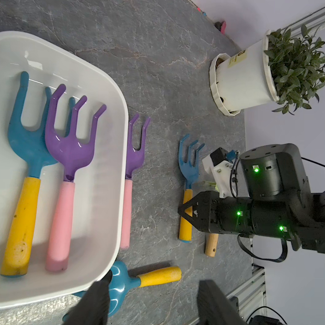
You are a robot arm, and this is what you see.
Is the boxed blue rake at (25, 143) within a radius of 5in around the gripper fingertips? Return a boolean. false
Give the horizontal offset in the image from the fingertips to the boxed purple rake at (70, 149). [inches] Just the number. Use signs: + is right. -4.0
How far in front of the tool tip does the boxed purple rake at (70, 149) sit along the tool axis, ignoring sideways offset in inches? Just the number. 7.4
